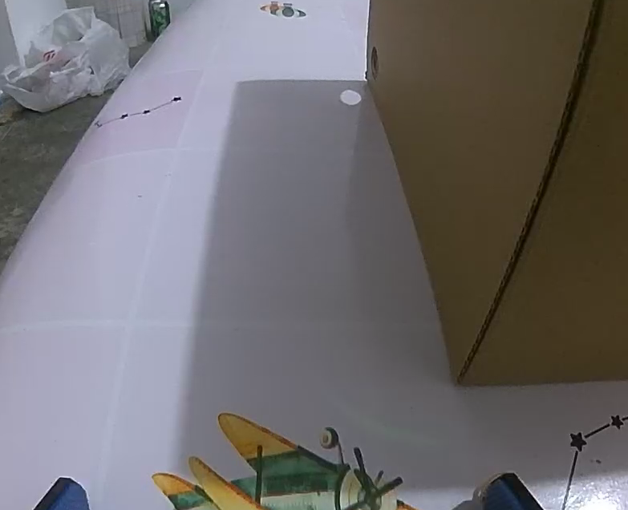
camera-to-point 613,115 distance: 73 millimeters
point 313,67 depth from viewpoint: 297 millimeters
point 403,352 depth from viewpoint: 141 millimeters
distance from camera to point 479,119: 115 millimeters
